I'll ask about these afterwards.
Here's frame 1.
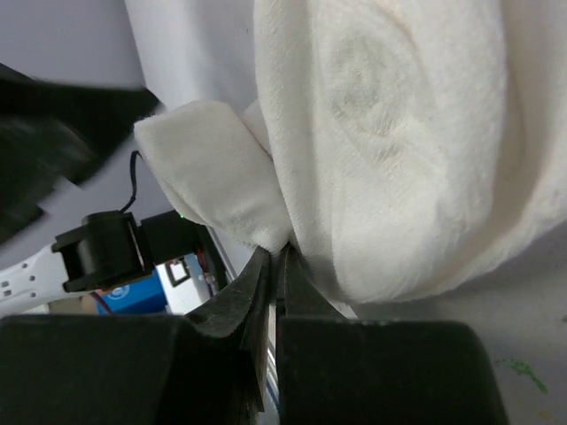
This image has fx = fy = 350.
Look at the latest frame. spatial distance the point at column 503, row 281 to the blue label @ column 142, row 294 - 254.3 centimetres
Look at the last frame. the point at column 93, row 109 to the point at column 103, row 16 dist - 42.5 centimetres
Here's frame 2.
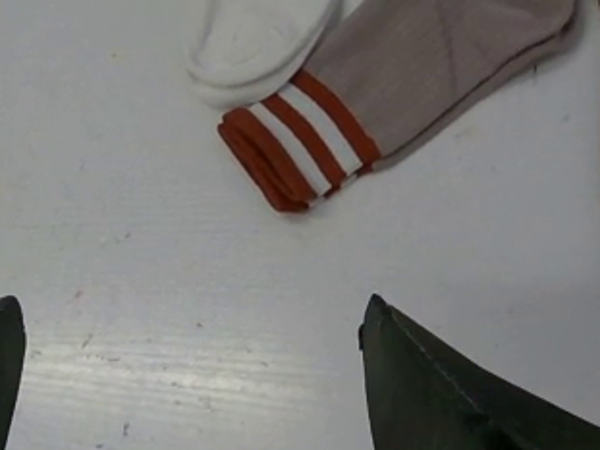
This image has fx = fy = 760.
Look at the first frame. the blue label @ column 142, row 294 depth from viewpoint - 232.4 centimetres
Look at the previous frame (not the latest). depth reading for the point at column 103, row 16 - 50.1 centimetres
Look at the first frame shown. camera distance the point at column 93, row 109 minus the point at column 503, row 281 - 11.7 centimetres
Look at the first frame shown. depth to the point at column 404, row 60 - 6.7 centimetres
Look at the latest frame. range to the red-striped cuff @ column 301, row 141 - 39.1 centimetres
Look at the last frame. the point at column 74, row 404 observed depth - 37.9 centimetres
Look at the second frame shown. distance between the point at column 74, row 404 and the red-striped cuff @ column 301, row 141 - 17.8 centimetres
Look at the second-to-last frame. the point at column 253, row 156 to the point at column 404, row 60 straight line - 8.2 centimetres
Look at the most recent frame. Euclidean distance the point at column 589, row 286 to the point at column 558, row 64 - 11.4 centimetres
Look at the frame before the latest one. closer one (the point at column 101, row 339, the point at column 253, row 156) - The point at column 101, row 339
